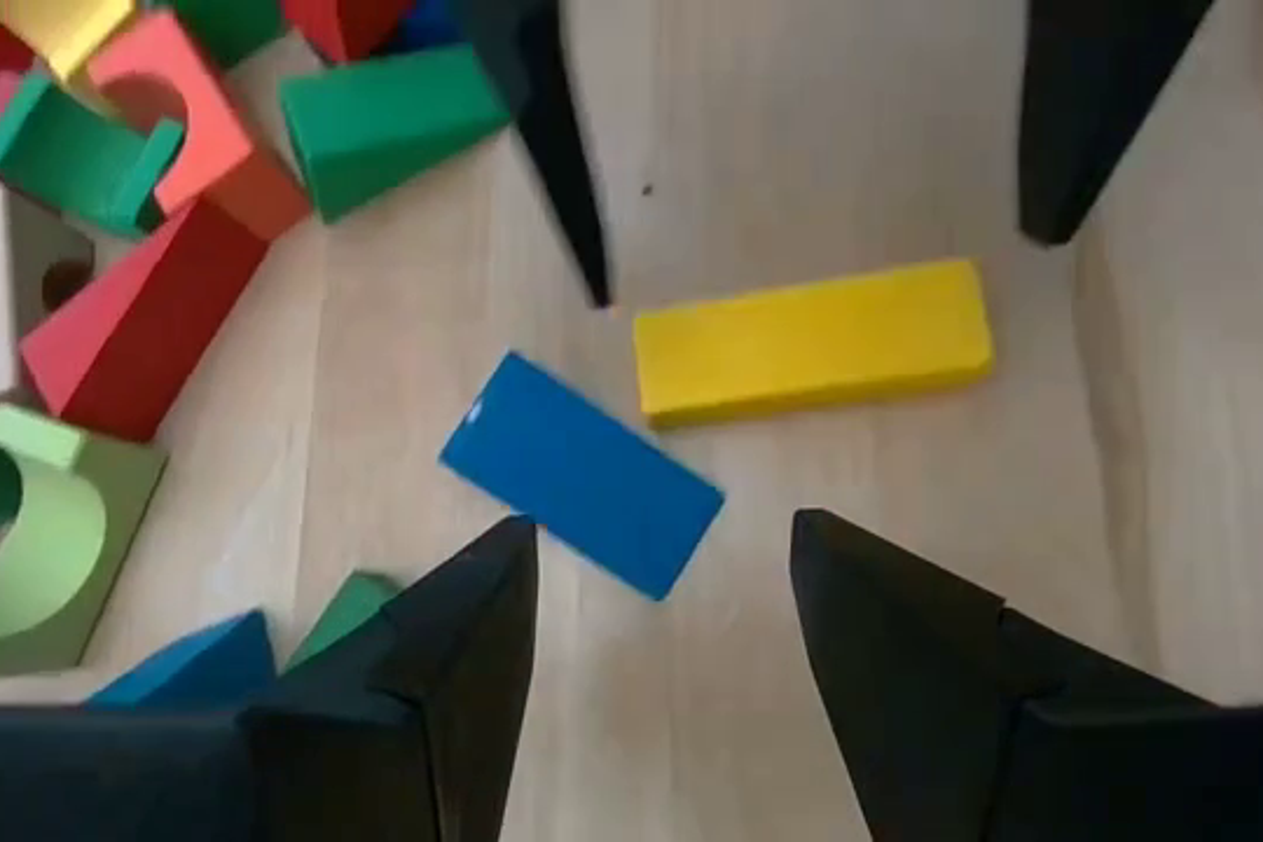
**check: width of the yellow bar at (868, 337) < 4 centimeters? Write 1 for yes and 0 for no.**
1

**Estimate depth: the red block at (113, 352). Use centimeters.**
19 centimeters

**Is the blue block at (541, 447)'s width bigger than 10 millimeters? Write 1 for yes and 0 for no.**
1

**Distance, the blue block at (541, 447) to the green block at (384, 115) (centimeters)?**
10 centimeters

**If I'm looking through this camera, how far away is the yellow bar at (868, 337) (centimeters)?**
16 centimeters

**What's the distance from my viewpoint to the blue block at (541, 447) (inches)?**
7 inches

